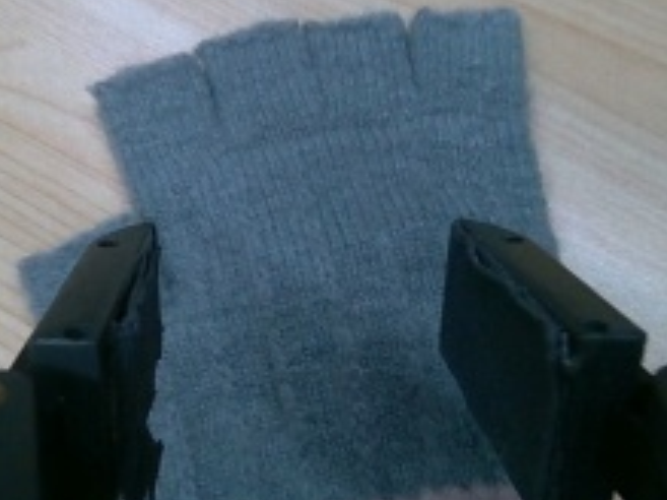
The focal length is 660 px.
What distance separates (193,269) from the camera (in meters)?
0.130

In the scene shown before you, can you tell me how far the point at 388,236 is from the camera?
136 millimetres

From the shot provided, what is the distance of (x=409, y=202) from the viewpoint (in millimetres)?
140

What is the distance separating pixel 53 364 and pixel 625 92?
0.141m

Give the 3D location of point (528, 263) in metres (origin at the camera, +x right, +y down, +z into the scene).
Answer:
(0.024, 0.002, 0.088)

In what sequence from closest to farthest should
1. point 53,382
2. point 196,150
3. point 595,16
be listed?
point 53,382
point 196,150
point 595,16

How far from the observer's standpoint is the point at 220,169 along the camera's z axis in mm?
139

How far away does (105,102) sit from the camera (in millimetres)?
142

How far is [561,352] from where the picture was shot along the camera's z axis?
7.3cm

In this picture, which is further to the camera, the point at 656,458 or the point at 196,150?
the point at 196,150

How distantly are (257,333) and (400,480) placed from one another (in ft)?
0.133

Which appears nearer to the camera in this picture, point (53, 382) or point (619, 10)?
point (53, 382)

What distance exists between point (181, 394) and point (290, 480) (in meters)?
0.026

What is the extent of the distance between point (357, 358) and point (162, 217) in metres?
0.050

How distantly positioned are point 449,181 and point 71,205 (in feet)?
0.273

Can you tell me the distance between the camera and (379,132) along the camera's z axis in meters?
0.143

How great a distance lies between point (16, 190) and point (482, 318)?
109 mm

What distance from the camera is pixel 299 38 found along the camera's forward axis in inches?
5.80

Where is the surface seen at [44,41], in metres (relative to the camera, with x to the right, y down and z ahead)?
(-0.072, -0.052, 0.154)

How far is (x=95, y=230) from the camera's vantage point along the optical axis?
14.2 cm

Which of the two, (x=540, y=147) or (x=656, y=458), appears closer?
(x=656, y=458)

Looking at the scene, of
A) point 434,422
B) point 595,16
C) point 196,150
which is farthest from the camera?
point 595,16

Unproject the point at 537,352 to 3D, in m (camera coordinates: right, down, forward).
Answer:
(0.022, 0.011, 0.077)
